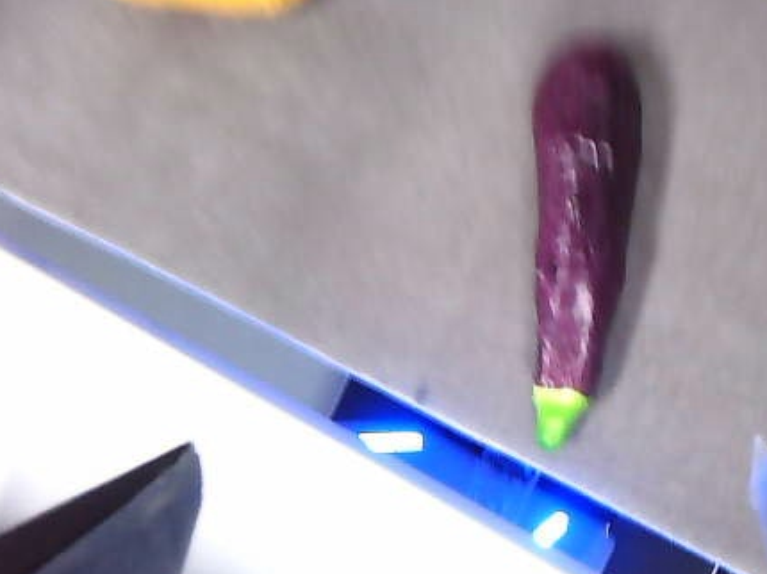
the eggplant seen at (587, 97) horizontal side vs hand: Right.
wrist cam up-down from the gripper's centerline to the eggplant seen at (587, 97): 36 millimetres up.
